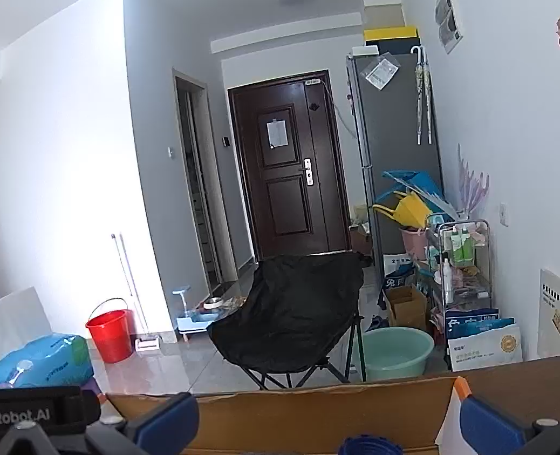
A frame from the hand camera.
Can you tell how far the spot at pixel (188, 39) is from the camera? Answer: 3.672 meters.
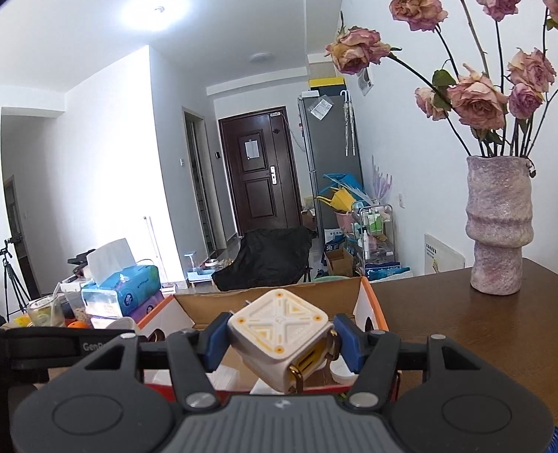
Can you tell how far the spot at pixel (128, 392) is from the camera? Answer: 0.050 meters.
